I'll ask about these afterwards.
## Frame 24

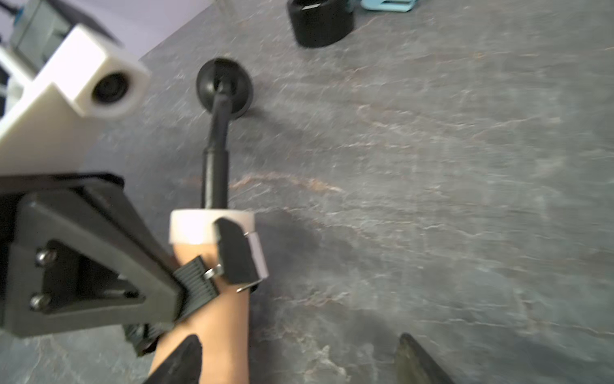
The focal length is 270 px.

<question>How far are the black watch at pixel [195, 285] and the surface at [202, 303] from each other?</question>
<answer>0.3 inches.</answer>
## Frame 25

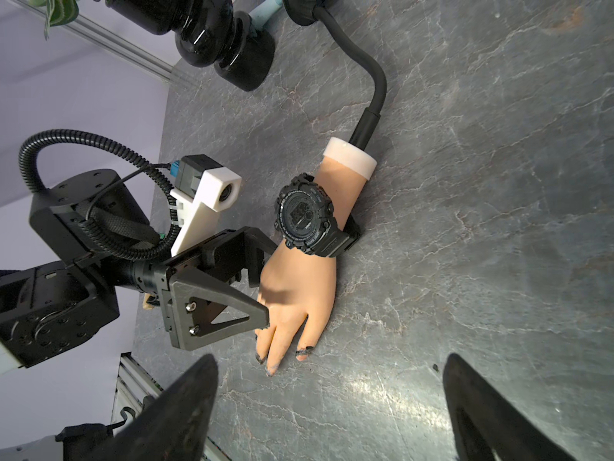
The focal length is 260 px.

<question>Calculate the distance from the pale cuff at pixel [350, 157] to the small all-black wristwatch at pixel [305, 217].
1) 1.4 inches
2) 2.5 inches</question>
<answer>2)</answer>
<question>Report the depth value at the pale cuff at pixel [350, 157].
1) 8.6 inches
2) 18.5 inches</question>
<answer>1)</answer>
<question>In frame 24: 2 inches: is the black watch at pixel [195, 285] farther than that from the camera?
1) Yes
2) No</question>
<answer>1)</answer>
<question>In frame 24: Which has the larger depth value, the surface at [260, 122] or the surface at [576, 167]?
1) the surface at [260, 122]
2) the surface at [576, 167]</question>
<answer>1)</answer>
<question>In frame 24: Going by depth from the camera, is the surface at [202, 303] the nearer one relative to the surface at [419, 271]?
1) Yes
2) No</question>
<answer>1)</answer>
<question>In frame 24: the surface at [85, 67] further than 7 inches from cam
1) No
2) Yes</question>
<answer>1)</answer>
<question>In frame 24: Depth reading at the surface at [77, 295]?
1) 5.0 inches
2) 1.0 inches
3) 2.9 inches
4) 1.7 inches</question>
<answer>1)</answer>
